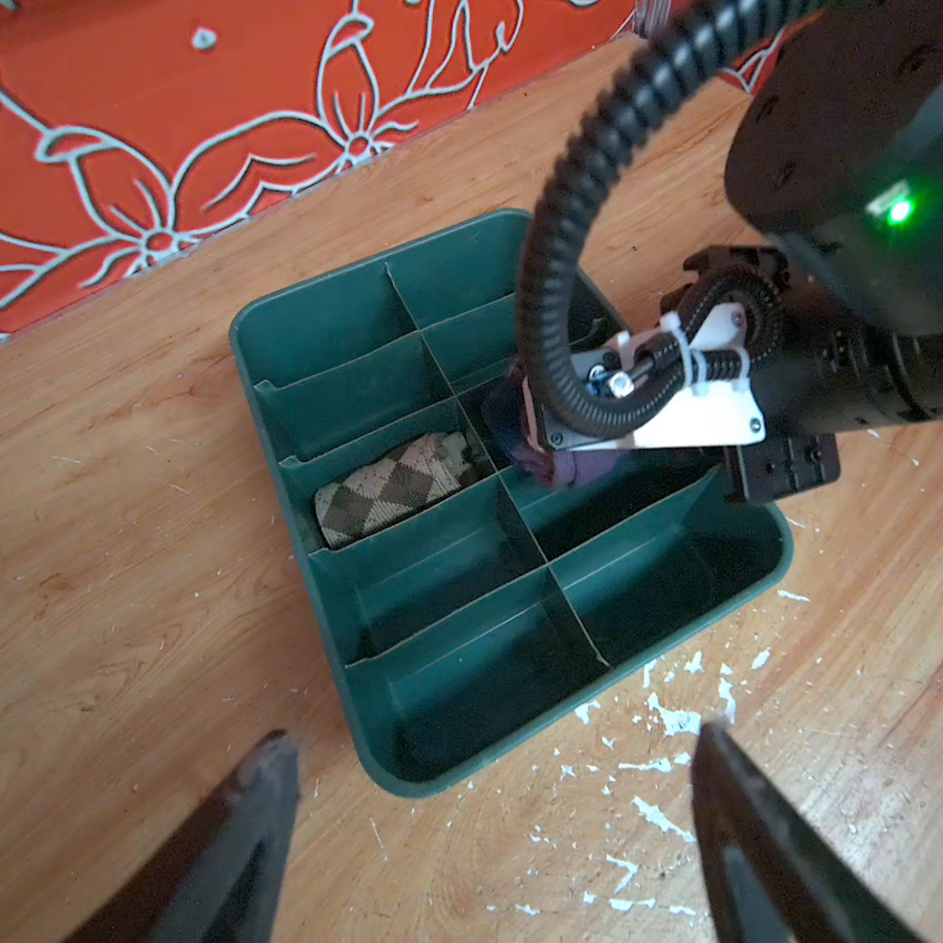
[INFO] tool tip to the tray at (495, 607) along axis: 6.9 in
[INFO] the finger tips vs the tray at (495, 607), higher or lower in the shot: lower
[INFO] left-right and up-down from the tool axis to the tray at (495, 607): 0.4 in right and 4.9 in down
